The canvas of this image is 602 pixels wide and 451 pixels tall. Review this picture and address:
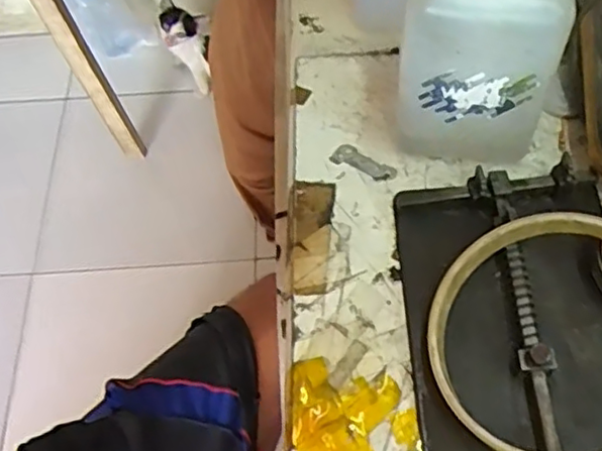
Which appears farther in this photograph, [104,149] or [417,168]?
[104,149]

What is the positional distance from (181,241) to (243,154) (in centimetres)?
63.9

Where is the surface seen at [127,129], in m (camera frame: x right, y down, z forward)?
(-0.353, -0.198, 1.408)

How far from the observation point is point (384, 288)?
0.24 meters

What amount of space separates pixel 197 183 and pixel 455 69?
1.53 meters

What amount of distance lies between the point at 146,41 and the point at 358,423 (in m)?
1.52

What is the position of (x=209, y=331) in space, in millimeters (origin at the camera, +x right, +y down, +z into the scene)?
(-78, 92, 586)

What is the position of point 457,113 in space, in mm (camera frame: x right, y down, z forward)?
(55, -40, 230)

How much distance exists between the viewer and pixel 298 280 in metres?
0.25

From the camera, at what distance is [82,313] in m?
1.36

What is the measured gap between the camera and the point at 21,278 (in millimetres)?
1346

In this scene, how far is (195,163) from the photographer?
5.480 ft

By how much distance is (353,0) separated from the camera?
298mm

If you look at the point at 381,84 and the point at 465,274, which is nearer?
the point at 465,274

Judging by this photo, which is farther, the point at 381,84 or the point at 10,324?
the point at 10,324

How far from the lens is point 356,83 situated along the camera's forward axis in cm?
28.3

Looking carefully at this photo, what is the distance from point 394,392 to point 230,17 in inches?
31.25

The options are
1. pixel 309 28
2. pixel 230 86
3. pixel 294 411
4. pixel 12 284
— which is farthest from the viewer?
pixel 12 284

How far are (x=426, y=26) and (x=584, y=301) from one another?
111 mm

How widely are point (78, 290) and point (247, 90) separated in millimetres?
565

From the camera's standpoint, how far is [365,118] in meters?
0.28

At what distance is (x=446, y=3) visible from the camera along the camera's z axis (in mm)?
196

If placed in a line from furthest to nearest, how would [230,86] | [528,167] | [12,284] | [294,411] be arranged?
[12,284] → [230,86] → [528,167] → [294,411]
